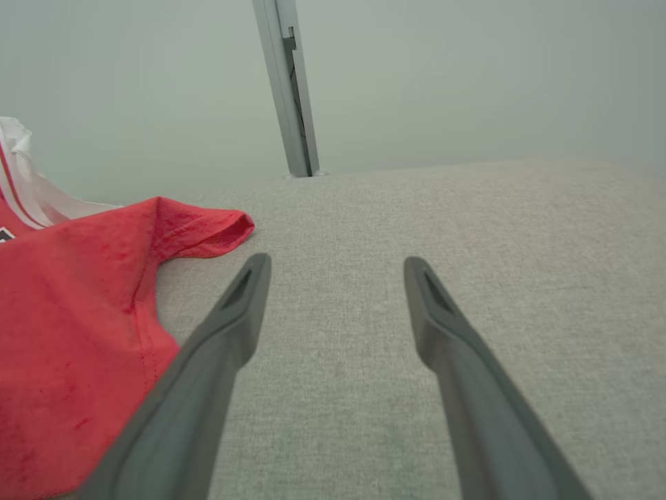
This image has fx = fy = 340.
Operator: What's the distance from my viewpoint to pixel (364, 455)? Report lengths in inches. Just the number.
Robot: 5.7
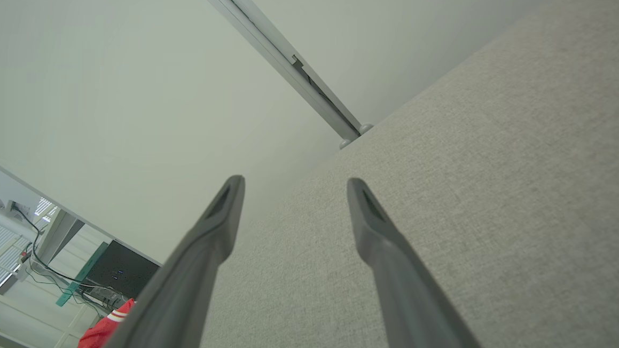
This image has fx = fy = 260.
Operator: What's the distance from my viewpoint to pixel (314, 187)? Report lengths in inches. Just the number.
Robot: 15.8
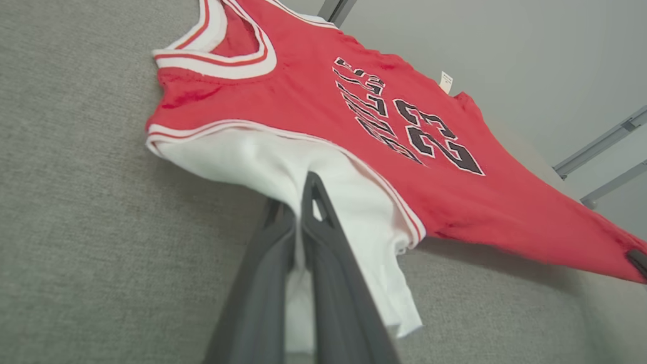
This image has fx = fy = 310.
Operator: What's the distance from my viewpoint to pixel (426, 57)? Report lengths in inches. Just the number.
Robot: 31.1
